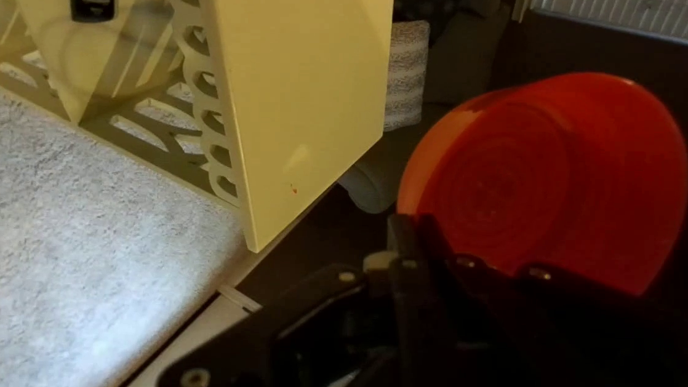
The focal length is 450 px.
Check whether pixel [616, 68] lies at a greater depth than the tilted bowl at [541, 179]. yes
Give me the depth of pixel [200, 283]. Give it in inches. 91.5 inches
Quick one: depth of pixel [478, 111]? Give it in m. 0.171 metres
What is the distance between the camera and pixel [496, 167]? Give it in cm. 21.2 centimetres
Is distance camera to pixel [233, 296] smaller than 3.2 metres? yes
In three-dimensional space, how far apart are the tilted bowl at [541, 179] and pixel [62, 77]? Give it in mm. 579 millimetres
